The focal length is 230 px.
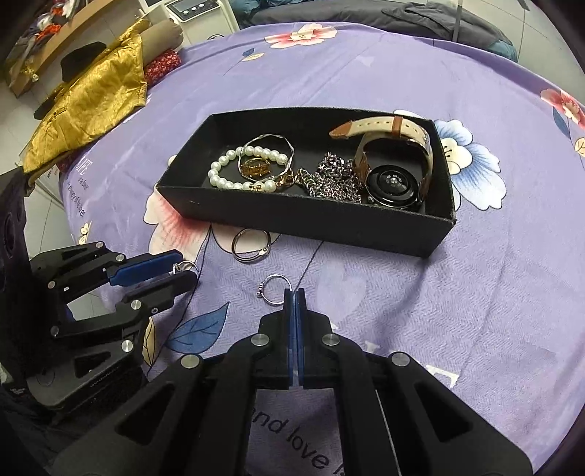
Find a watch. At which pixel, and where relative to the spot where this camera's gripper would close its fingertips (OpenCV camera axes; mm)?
(395, 179), offset (74, -78, 19)

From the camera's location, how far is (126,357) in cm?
7.6

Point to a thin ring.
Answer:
(274, 289)

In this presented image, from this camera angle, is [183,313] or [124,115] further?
[124,115]

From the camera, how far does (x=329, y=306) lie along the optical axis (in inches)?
5.10

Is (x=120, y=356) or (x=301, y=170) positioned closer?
(x=120, y=356)

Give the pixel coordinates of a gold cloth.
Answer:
(91, 91)

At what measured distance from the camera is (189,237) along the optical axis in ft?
0.57

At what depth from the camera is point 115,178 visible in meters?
0.25

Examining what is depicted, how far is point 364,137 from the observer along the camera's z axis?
121 mm

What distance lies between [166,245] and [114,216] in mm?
121

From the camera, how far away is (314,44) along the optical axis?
0.33 metres

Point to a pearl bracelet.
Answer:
(234, 171)

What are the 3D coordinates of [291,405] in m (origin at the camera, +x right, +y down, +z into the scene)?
(0.000, 0.100, 0.107)

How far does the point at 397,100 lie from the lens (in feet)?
0.68

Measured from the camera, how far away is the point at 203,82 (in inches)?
13.10

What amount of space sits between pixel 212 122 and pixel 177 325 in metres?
0.18

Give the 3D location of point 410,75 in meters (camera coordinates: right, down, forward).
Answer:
(0.168, -0.228, 0.224)

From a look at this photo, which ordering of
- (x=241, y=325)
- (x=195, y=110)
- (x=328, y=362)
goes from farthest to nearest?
(x=195, y=110) > (x=241, y=325) > (x=328, y=362)

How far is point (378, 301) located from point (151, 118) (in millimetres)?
450

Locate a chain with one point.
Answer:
(329, 179)

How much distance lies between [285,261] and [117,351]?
118 millimetres

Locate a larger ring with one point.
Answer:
[252,245]
